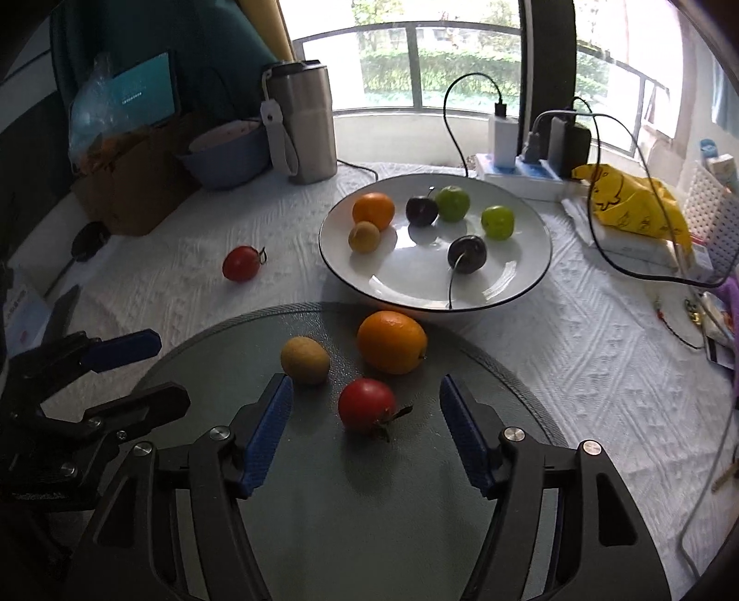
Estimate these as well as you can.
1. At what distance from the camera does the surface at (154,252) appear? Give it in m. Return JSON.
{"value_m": 0.293}
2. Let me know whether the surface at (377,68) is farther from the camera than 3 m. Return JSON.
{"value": false}
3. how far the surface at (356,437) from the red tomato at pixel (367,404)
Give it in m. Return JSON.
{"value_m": 0.028}
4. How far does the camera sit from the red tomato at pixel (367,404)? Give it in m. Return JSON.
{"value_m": 0.121}
